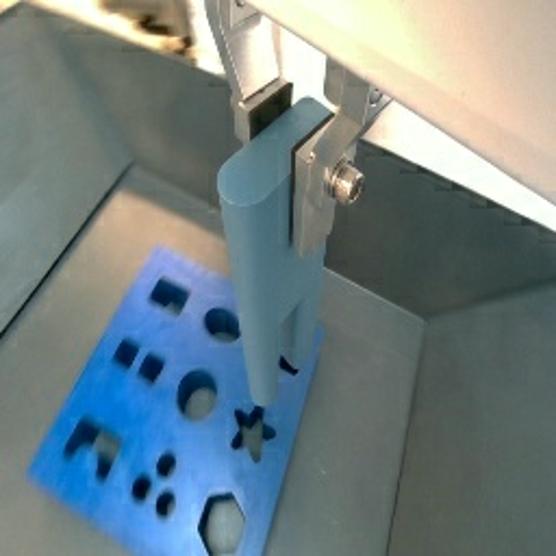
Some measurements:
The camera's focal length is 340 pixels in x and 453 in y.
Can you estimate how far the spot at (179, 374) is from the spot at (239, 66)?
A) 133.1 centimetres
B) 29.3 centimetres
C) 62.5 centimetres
B
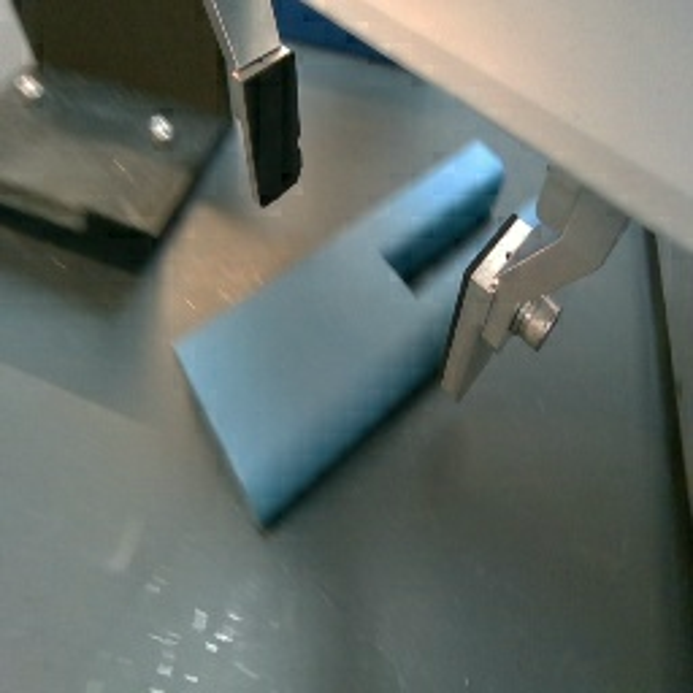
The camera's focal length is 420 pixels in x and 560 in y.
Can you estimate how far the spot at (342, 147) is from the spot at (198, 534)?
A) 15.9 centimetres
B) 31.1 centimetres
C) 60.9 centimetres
A
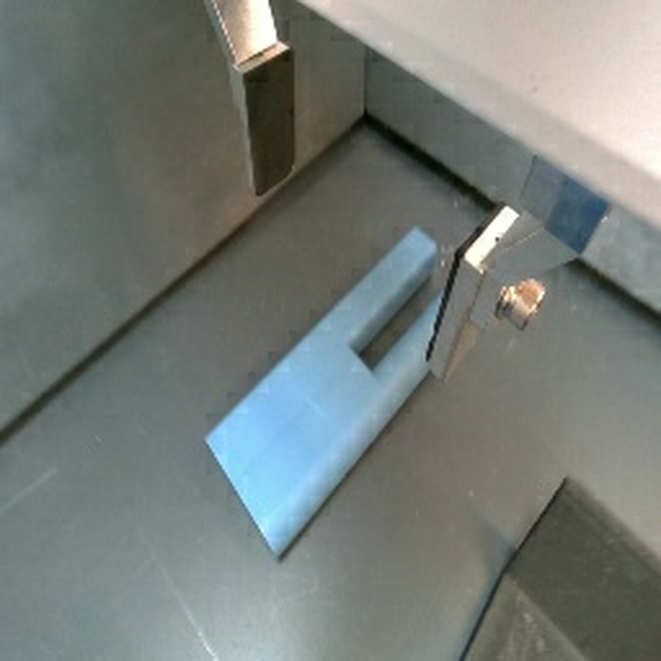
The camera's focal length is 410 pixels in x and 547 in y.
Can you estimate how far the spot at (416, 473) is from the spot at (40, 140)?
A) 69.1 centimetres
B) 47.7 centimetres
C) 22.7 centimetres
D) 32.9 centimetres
C
